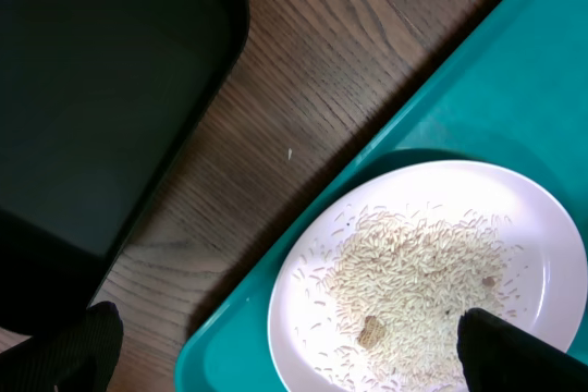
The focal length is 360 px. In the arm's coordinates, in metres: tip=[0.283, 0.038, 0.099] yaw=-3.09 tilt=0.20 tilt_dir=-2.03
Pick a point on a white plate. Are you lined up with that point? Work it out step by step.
White plate: pixel (461, 185)
Going straight down, the gripper lands at: (271, 203)
Offset right in the image ≈ 0.104 m
Offset up in the image ≈ 0.013 m
Image right, in the arm's axes = (cos(yaw), sin(yaw)) = (cos(-3.09), sin(-3.09)) = (-0.999, -0.052)
Image up, in the arm's axes = (-sin(yaw), cos(yaw)) = (0.052, -0.999)
Move = offset right * image right + offset up * image up = 0.104 * (-0.999, -0.052) + 0.013 * (0.052, -0.999) = (-0.103, -0.018) m
Target = tip + move = (0.283, 0.038) + (-0.103, -0.018) = (0.180, 0.020) m
Distance to move = sqrt((-0.103)^2 + (-0.018)^2) = 0.105 m
Lined up (within 0.02 m)? 0.105 >= 0.02, so no
